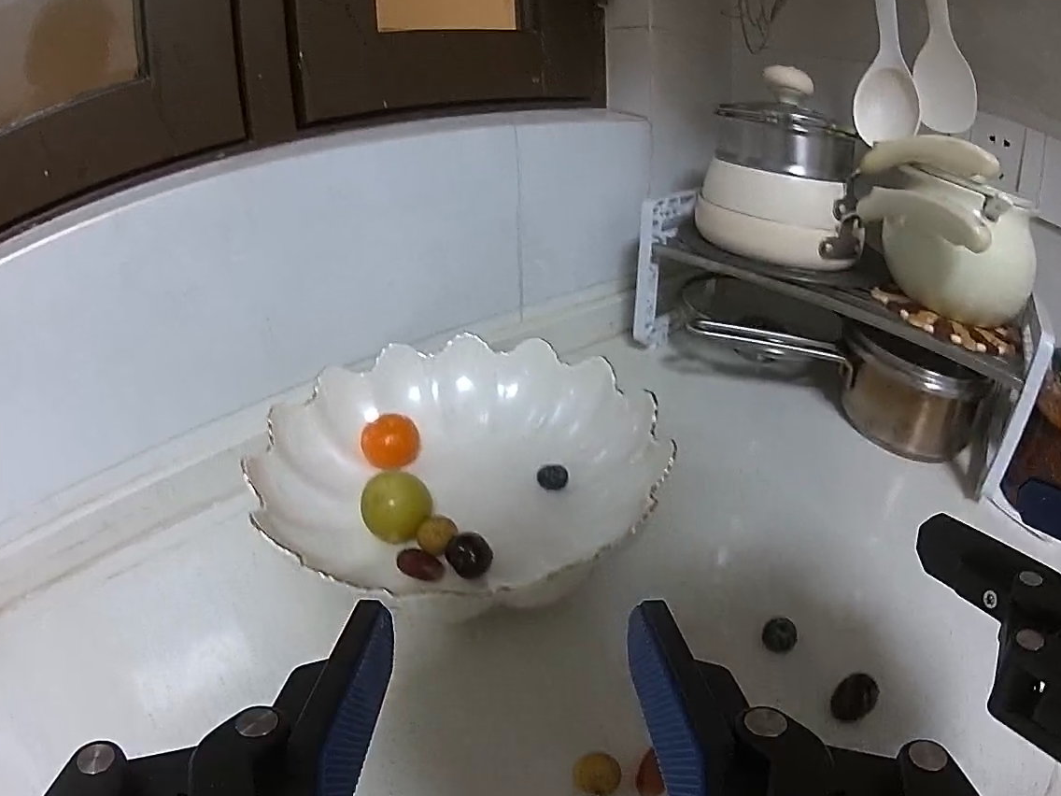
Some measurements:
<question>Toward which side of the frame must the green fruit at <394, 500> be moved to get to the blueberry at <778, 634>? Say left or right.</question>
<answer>right</answer>
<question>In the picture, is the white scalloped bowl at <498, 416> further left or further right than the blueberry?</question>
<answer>left</answer>
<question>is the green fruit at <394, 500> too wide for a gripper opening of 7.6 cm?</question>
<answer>no</answer>
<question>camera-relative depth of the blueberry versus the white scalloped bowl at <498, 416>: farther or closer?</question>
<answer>closer</answer>
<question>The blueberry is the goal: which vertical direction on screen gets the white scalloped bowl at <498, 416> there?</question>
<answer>down</answer>
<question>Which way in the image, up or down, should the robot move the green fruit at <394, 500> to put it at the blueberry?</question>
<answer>down</answer>
